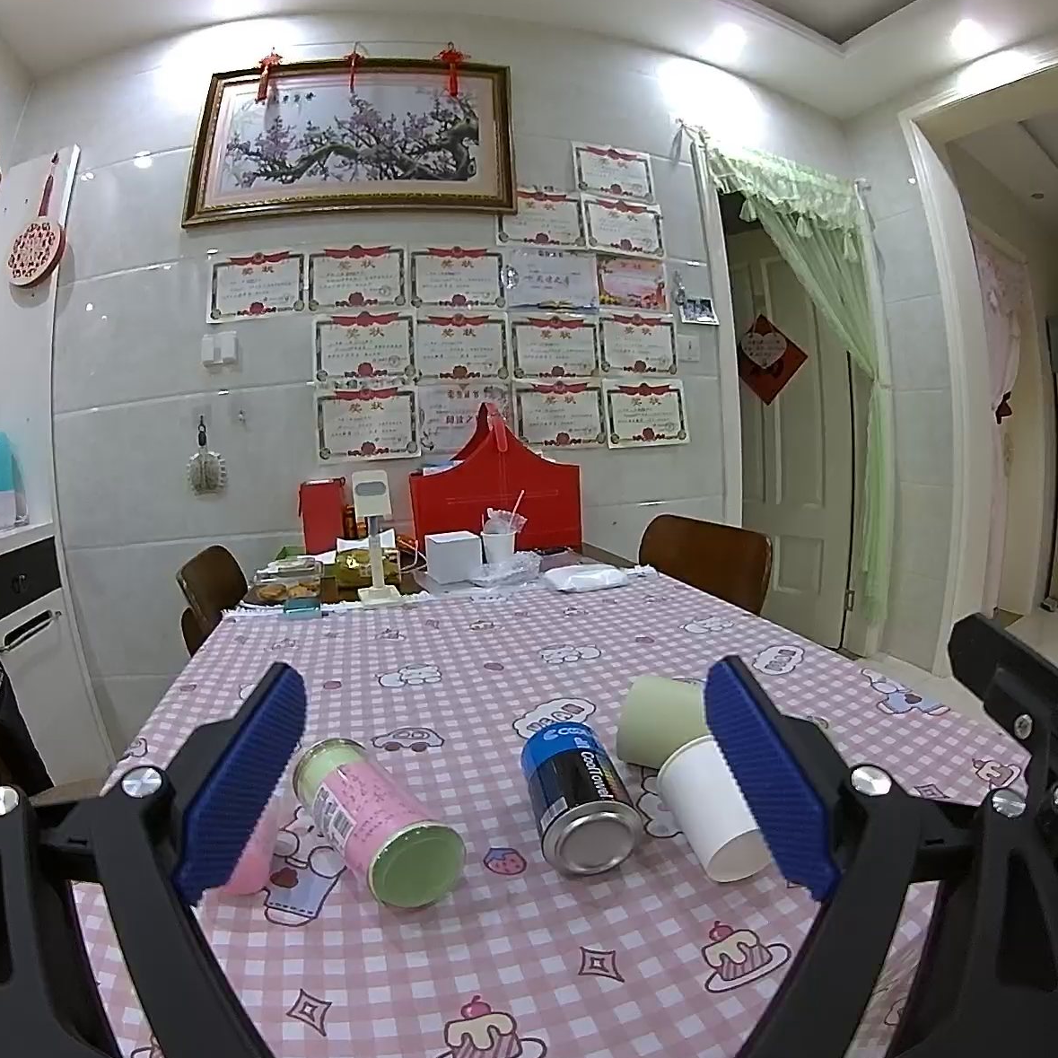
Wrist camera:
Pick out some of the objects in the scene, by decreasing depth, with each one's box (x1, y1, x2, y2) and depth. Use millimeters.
- framed blossom painting: [183, 58, 515, 226], 1323 mm
- red gift bag: [409, 403, 582, 550], 1318 mm
- white paper cup: [481, 531, 516, 565], 1147 mm
- white box: [424, 531, 483, 584], 1114 mm
- brown wooden chair: [639, 514, 772, 614], 1037 mm
- brown wooden chair: [176, 545, 249, 644], 1021 mm
- light green cup: [616, 676, 711, 769], 402 mm
- white paper cup: [657, 735, 772, 883], 318 mm
- black blue can: [521, 722, 643, 875], 292 mm
- pink green can: [293, 739, 466, 908], 272 mm
- pink cup: [217, 788, 284, 896], 271 mm

